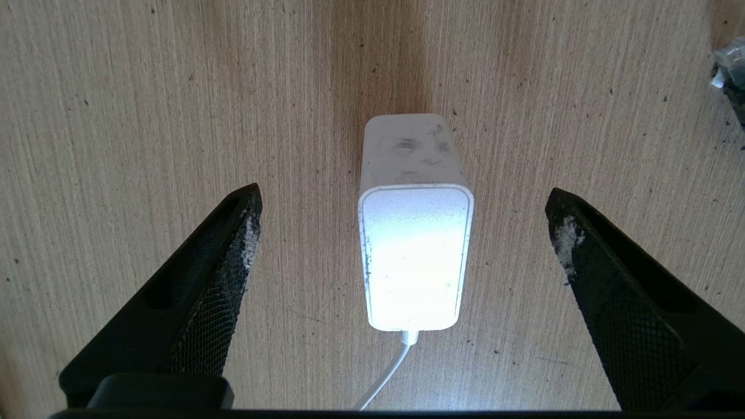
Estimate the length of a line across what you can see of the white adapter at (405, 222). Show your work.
Actual size ≈ 2.5 cm
Edge pixels: (359, 222), (471, 222)
Size in pixels = 471 - 359 = 112 px
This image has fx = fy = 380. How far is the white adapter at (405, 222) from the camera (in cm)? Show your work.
Distance = focal length · actual size / size in pixels = 380 · 2.5 / 112 = 8.5 cm
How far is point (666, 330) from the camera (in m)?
0.067
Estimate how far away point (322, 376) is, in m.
0.180
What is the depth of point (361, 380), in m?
0.181
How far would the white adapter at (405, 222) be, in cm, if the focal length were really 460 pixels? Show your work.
Distance = focal length · actual size / size in pixels = 460 · 2.5 / 112 = 10.3 cm
